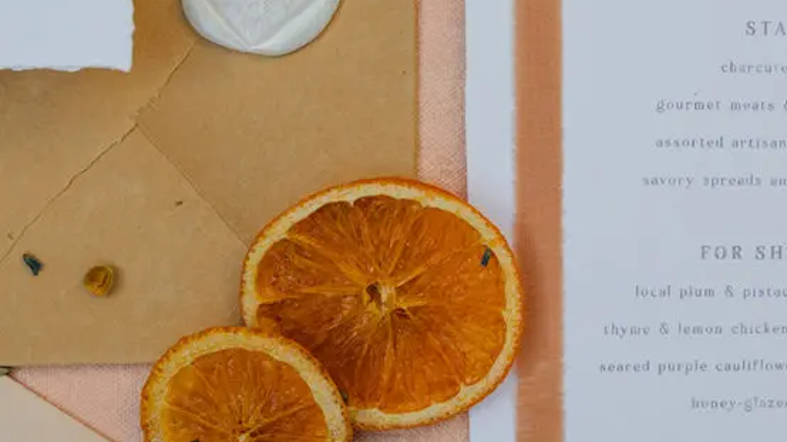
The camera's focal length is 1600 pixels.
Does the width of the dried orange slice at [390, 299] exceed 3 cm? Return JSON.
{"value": true}
